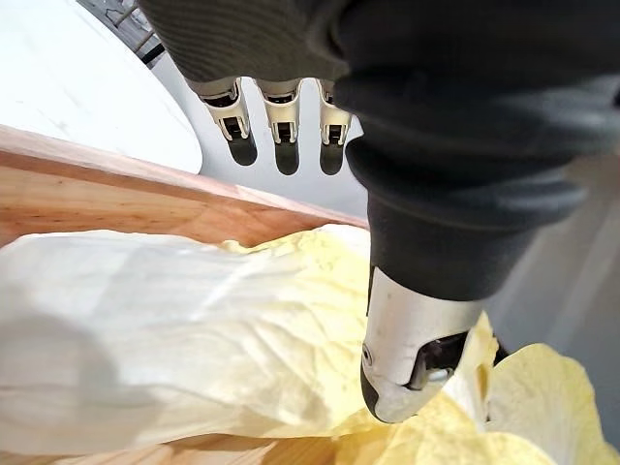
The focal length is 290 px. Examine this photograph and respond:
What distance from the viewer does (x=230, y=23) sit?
6.9 centimetres

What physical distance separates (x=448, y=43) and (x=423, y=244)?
0.041 m

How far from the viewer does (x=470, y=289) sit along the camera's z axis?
0.076 meters

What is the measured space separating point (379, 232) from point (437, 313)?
0.092 feet

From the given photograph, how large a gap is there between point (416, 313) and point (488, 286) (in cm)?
2.0

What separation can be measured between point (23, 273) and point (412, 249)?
19.4cm

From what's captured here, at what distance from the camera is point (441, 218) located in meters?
0.062

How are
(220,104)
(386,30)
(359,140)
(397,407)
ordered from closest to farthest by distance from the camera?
(386,30), (359,140), (397,407), (220,104)

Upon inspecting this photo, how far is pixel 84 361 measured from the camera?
0.145m

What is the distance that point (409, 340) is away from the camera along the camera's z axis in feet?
0.292

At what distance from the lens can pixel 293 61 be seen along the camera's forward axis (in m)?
0.078

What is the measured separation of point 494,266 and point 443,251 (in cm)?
1.4

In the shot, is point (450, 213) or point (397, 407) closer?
point (450, 213)

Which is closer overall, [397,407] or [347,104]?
[347,104]

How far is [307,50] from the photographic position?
0.241 feet

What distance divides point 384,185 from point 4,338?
0.618 feet

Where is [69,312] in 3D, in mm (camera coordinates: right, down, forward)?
(-129, 37, 152)

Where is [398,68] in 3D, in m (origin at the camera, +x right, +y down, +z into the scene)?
(0.015, -0.032, 0.054)

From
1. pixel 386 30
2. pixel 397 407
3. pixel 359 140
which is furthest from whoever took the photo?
pixel 397 407

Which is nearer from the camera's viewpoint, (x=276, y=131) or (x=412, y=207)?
(x=412, y=207)

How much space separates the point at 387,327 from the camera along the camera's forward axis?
0.091 metres

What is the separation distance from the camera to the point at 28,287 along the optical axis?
14.9 centimetres

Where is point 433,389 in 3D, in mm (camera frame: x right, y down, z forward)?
(39, 50, 100)
